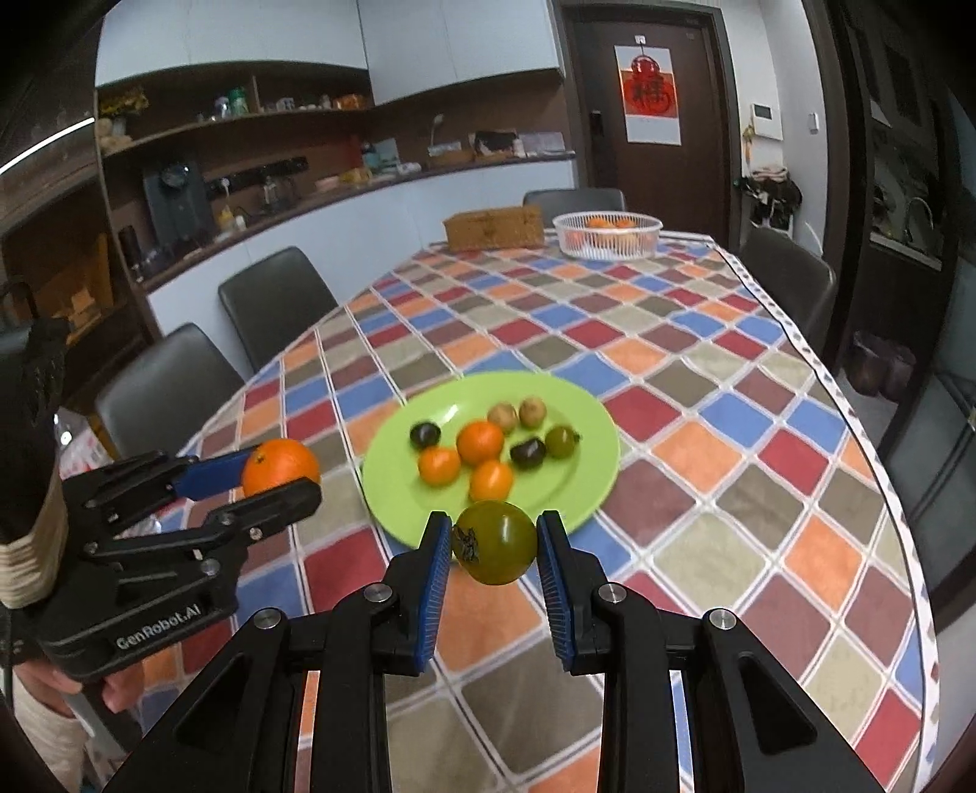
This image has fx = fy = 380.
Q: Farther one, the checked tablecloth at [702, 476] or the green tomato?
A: checked tablecloth
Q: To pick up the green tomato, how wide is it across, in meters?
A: 0.027
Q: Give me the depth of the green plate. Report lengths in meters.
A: 0.267
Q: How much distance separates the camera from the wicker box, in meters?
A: 0.872
